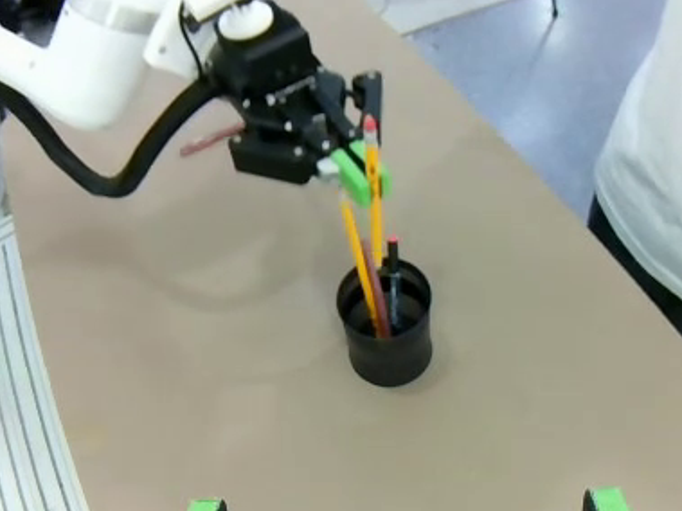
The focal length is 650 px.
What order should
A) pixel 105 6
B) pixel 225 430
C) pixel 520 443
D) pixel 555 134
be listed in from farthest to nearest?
1. pixel 555 134
2. pixel 225 430
3. pixel 520 443
4. pixel 105 6

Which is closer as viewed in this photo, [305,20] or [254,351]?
[254,351]

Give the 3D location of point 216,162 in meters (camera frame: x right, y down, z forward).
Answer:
(-0.158, -0.119, 0.817)

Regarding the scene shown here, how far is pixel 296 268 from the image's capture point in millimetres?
705

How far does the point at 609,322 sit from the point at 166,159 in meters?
0.579

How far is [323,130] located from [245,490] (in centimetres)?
33.3

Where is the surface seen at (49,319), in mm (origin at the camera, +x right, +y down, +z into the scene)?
(-343, 68, 714)

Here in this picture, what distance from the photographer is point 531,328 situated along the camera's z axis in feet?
2.057

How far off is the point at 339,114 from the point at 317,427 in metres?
0.294

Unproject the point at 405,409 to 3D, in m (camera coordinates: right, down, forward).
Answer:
(0.060, 0.143, 0.597)

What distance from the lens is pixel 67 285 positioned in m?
0.740

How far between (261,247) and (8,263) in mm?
509

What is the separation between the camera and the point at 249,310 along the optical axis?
68.3cm

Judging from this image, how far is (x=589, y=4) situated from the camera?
8.067 feet

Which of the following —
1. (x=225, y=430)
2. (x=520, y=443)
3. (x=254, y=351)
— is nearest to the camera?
(x=520, y=443)

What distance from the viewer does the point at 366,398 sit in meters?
0.609

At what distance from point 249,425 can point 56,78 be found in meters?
0.371

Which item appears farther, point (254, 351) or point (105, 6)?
point (254, 351)

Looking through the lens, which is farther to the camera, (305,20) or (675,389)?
(305,20)

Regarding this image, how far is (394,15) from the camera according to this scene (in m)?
2.511

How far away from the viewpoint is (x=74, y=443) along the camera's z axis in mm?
620

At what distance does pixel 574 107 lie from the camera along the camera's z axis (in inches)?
83.58
